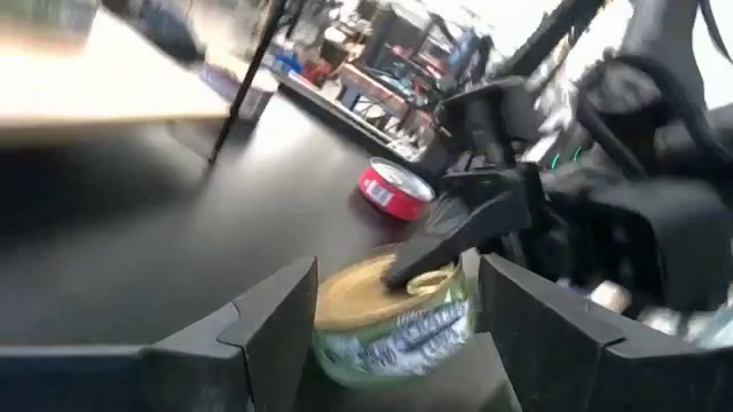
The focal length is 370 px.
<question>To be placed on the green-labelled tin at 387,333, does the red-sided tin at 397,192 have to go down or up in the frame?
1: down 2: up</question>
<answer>1: down</answer>
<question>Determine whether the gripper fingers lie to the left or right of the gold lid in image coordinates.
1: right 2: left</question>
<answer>1: right</answer>
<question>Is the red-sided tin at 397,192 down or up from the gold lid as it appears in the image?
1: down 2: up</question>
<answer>2: up</answer>
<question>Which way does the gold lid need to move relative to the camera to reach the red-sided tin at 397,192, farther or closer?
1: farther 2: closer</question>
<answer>1: farther</answer>
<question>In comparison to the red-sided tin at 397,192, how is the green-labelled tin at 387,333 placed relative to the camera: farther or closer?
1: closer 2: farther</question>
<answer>1: closer</answer>
